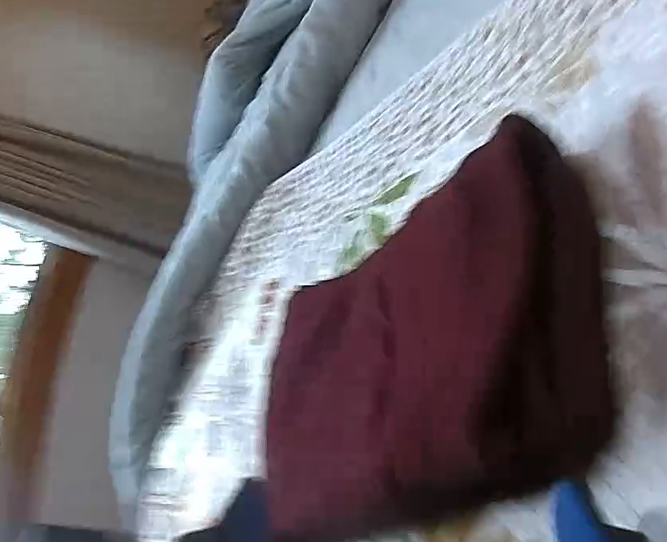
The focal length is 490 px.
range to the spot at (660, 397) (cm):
13.3
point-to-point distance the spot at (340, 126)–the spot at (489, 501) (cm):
52.2
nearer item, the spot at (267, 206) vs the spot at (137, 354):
spot at (267, 206)
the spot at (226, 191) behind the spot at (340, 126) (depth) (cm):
25.5
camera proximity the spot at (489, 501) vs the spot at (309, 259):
spot at (489, 501)
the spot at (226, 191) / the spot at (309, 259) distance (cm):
40.0
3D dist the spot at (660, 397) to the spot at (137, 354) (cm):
100.1
